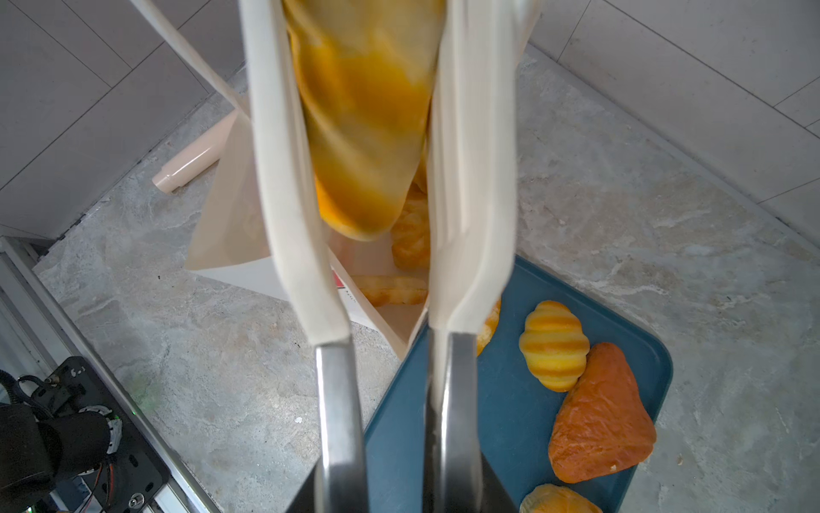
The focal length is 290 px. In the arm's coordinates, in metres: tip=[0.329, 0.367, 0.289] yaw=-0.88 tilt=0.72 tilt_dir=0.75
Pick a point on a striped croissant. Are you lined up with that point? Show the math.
Striped croissant: pixel (554, 345)
Going straight down, the gripper lands at: (404, 378)
Offset right in the image ≈ 0.160 m
Offset up in the image ≈ 0.034 m
Image right, in the arm's axes = (cos(yaw), sin(yaw)) = (cos(-0.88), sin(-0.88)) = (0.637, -0.771)
Image up, in the arm's axes = (-sin(yaw), cos(yaw)) = (0.771, 0.637)
Move = offset right × image right + offset up × image up = 0.160 × (0.637, -0.771) + 0.034 × (0.771, 0.637) = (0.128, -0.102) m
Goal = tip + move = (0.329, 0.367) + (0.128, -0.102) = (0.457, 0.265) m
Length of the move = √(0.128² + (-0.102)²) = 0.164 m
Lined up (within 0.02 m)? 0.164 ≥ 0.02, so no
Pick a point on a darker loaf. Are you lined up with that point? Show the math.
Darker loaf: pixel (603, 413)
Going straight down, the gripper lands at: (404, 378)
Offset right in the image ≈ 0.204 m
Offset up in the image ≈ -0.030 m
Image right, in the arm's axes = (cos(yaw), sin(yaw)) = (cos(-0.88), sin(-0.88)) = (0.637, -0.771)
Image up, in the arm's axes = (-sin(yaw), cos(yaw)) = (0.771, 0.637)
Move = offset right × image right + offset up × image up = 0.204 × (0.637, -0.771) + (-0.030) × (0.771, 0.637) = (0.107, -0.176) m
Goal = tip + move = (0.329, 0.367) + (0.107, -0.176) = (0.436, 0.191) m
Length of the move = √(0.107² + (-0.176)²) = 0.206 m
Lined up (within 0.02 m)? 0.206 ≥ 0.02, so no
